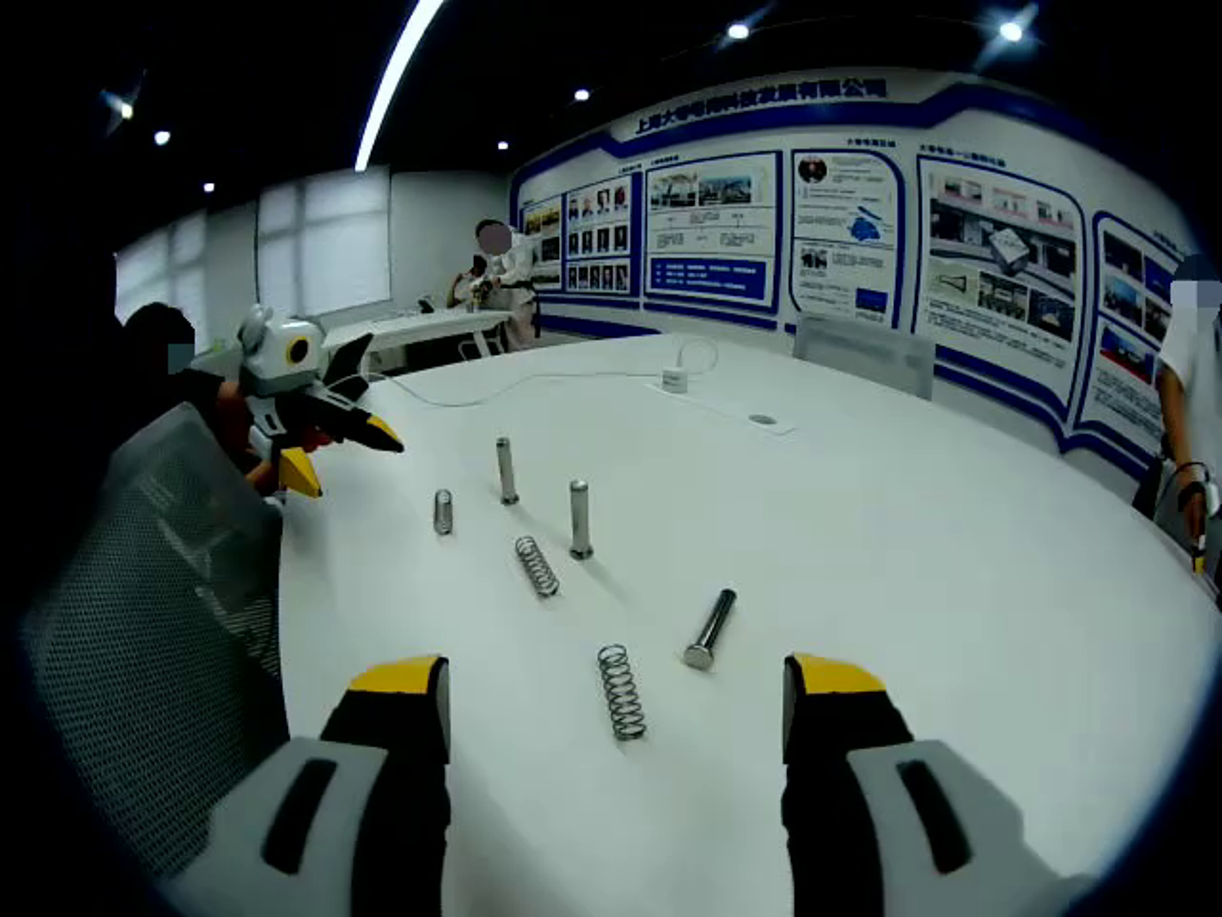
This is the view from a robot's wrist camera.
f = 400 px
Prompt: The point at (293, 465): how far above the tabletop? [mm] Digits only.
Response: 82

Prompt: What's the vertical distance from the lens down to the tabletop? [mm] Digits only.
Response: 184

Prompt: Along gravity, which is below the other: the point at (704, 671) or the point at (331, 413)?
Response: point at (704, 671)

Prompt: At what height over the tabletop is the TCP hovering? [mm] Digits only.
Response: 72

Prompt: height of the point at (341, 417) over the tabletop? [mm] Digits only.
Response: 86

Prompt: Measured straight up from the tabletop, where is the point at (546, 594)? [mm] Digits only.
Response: 0

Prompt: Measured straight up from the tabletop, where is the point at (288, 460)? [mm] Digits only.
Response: 85

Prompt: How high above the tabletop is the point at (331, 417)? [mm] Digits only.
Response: 87

